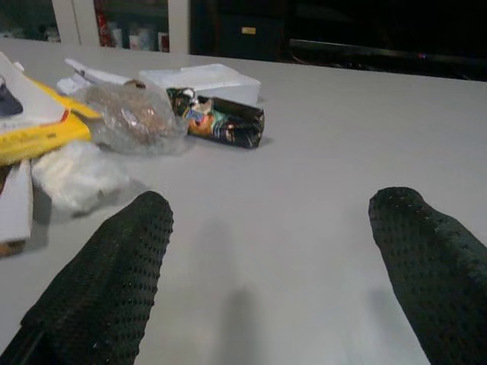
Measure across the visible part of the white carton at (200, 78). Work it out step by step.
Physical size ≈ 15.4 cm
Endpoints: (155, 70), (258, 89)
Size in the image = √((258 − 155)² + (89 − 70)²) = 105 px
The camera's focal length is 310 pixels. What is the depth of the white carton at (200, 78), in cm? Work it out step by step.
Depth = focal length × physical size ÷ size in the image = 310 × 15.4 ÷ 105 = 45.5 cm
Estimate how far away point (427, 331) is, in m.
0.071
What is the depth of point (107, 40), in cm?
106.5
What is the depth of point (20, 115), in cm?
29.0
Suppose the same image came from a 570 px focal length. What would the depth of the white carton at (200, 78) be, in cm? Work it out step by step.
Depth = focal length × physical size ÷ size in the image = 570 × 15.4 ÷ 105 = 83.6 cm
